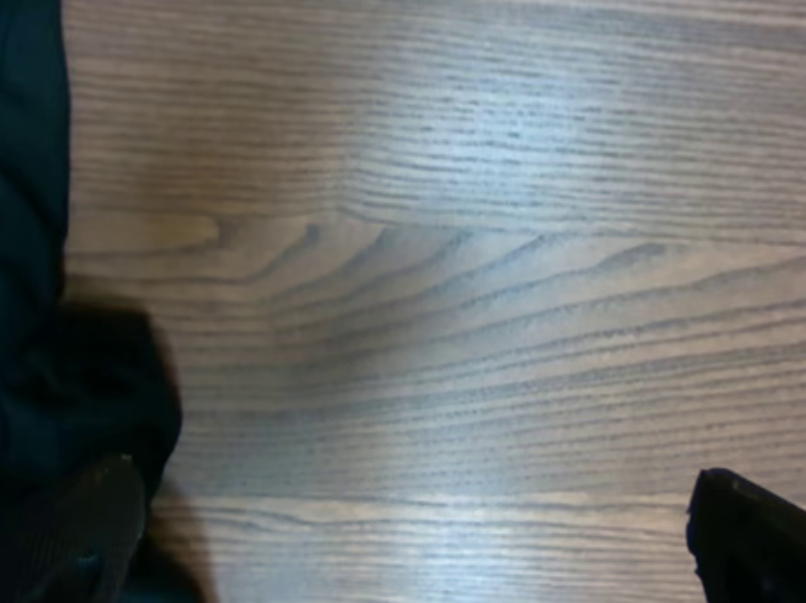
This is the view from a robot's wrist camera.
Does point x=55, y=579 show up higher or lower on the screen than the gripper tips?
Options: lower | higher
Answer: lower
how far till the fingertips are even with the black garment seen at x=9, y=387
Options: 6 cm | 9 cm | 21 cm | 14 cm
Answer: 9 cm
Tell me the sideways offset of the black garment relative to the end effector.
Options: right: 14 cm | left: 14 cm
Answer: left: 14 cm
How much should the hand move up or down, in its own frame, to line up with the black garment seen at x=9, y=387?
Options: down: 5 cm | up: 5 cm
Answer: down: 5 cm
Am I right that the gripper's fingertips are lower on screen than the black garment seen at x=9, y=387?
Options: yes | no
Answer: yes
